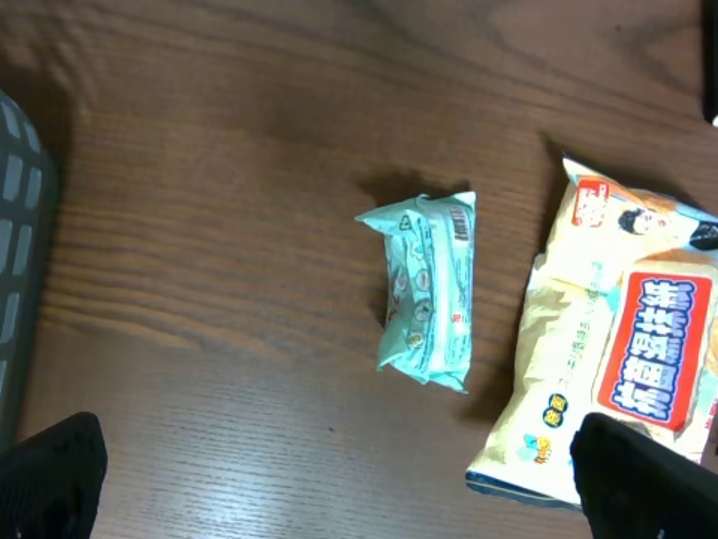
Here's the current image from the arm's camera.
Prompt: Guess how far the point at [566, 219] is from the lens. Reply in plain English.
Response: Its depth is about 0.302 meters.

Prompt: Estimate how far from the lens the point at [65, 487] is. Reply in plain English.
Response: The camera is 0.084 meters from the point at [65, 487].

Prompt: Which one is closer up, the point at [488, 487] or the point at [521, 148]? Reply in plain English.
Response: The point at [488, 487], it seems.

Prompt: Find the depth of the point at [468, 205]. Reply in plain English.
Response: 0.318 meters, roughly.

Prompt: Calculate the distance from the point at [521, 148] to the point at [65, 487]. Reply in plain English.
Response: I'd say 0.326 meters.

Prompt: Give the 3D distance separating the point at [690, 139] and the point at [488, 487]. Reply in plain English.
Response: Around 0.278 meters, point to point.

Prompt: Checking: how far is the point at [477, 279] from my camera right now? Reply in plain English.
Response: 0.329 meters.

